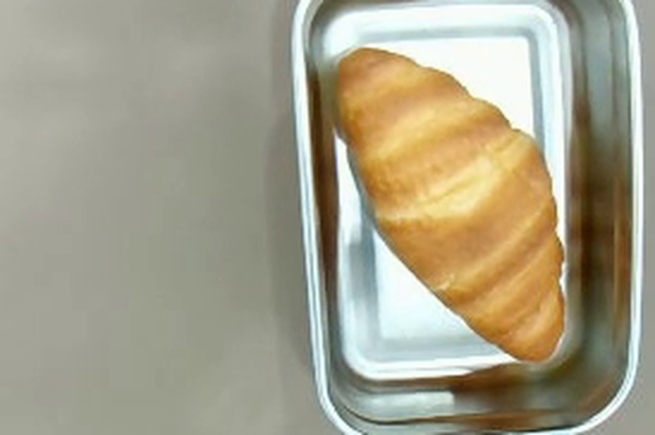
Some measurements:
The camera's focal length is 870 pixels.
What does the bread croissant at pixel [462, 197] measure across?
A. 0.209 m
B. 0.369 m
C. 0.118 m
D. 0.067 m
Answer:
D
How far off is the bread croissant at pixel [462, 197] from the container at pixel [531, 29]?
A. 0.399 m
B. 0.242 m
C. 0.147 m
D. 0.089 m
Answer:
D
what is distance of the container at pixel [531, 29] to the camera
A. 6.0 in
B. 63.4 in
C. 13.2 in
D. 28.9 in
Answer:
C
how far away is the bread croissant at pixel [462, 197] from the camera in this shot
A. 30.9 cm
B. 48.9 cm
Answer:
A
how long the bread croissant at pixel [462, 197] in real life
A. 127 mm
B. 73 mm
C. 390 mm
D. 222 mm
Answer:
A
